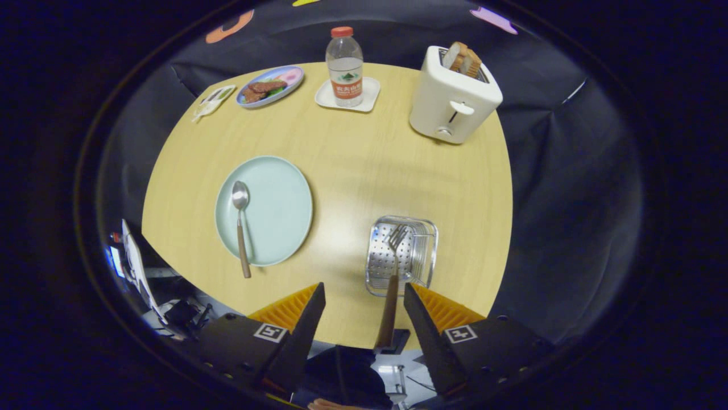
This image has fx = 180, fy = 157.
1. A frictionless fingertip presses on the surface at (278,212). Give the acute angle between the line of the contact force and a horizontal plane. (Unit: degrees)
88°
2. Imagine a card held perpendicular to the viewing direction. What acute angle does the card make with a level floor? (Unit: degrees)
11°
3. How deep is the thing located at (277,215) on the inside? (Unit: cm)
2.0 centimetres
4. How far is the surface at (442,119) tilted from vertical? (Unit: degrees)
1°
